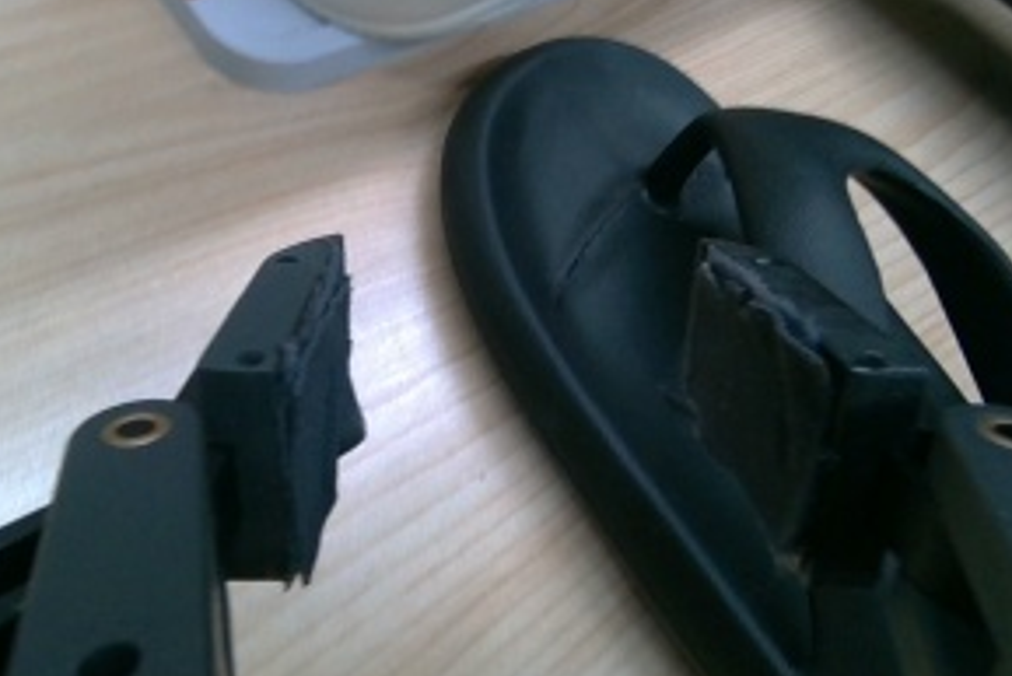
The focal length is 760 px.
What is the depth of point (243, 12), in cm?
20.8
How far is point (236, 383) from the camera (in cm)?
7.5
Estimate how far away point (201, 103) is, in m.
0.20
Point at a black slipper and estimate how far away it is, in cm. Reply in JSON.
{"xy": [621, 183], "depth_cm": 21.3}
